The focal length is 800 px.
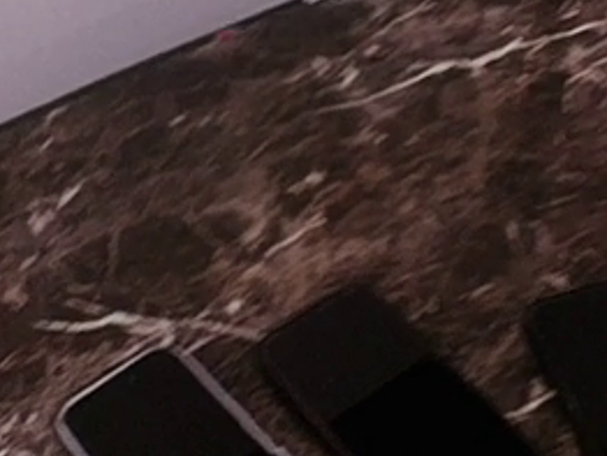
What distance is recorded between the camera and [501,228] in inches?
18.50

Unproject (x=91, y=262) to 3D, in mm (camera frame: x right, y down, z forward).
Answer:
(-125, 22, 460)

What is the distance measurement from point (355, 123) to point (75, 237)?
0.202 metres

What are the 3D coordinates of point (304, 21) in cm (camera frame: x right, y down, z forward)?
(0.0, -16.4, 62.2)

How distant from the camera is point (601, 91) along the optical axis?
557mm

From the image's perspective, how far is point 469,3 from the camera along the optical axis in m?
0.639

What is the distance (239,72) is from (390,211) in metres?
0.173

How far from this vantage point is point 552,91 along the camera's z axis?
1.831 feet

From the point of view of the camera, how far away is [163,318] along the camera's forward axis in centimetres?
43.2

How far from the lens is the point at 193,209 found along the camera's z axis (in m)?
0.487

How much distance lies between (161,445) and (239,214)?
164mm

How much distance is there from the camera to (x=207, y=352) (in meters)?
0.418

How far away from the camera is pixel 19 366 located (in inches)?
16.18

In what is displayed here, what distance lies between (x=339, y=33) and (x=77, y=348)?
32.8 cm

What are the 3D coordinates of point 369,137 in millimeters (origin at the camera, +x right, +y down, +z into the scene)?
(44, -60, 528)

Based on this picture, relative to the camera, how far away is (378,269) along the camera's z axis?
17.75 inches
